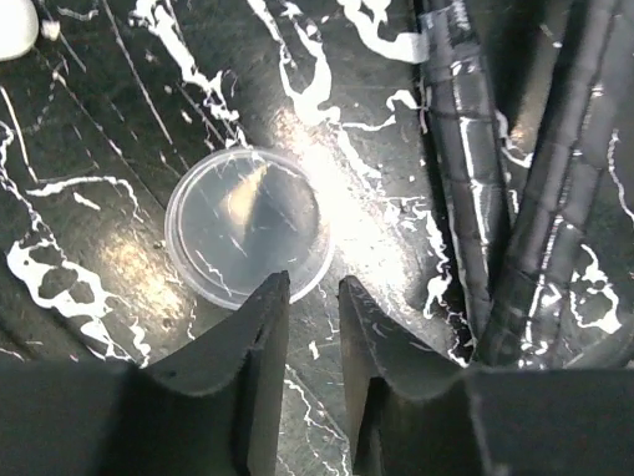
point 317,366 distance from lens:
22.3 centimeters
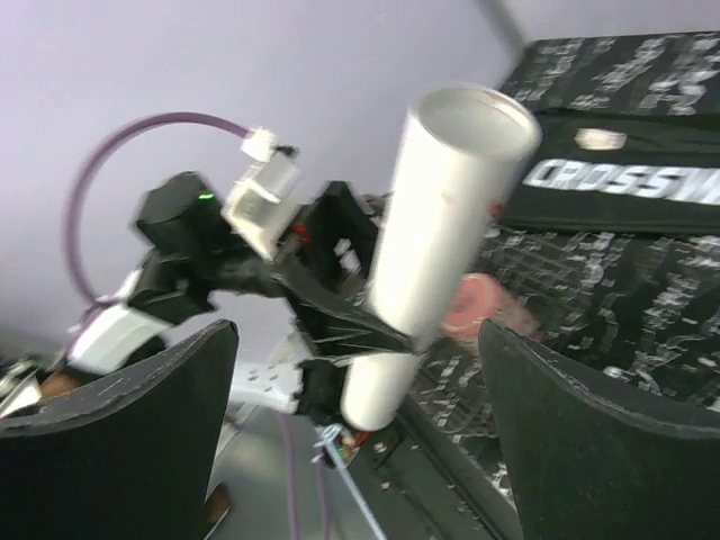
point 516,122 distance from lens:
23.4 centimeters
